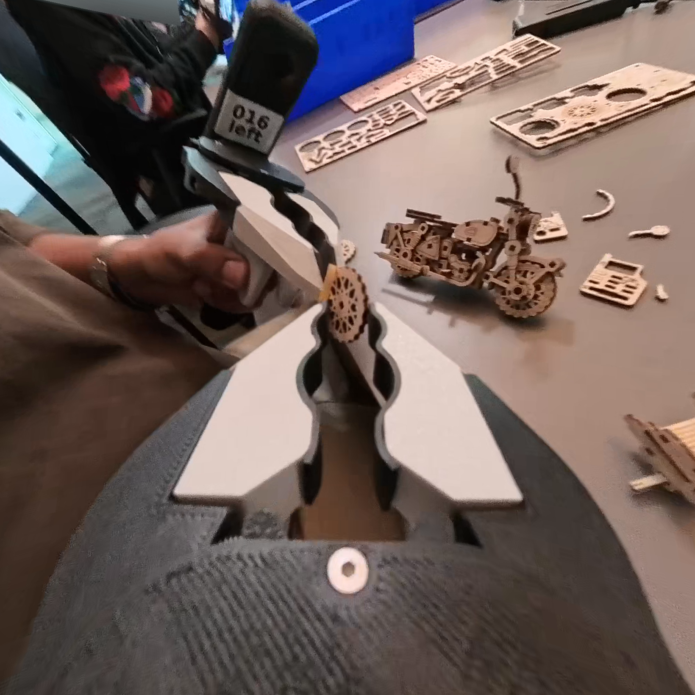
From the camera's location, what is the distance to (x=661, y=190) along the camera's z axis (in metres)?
0.24

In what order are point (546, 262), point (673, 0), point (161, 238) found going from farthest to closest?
1. point (673, 0)
2. point (161, 238)
3. point (546, 262)

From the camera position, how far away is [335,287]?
5.81 inches

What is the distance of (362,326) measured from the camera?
0.14 m

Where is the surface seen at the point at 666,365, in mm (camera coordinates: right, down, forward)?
(164, 9, 174)

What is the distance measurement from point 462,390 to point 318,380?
4.5cm

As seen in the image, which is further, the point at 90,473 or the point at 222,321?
the point at 222,321

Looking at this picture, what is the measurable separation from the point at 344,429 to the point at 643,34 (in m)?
0.58

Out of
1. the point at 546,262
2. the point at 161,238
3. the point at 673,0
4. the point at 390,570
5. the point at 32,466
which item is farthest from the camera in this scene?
the point at 673,0

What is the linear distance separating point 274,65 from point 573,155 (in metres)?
0.26

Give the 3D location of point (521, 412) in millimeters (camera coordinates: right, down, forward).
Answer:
(93, 34, 183)

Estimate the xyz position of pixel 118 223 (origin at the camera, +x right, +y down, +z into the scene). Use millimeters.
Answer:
(-1687, -916, 2505)

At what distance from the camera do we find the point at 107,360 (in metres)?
0.22

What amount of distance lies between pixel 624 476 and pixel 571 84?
0.43 metres

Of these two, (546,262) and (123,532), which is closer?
(123,532)

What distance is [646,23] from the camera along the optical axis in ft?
1.31

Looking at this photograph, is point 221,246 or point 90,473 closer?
point 90,473

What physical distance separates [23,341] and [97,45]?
3.268ft

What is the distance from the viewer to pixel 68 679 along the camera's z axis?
4.2cm

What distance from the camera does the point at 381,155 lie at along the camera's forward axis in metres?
0.40

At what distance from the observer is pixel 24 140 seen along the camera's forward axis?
395.2 cm

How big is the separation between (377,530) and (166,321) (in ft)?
3.20

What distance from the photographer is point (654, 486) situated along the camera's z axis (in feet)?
0.48
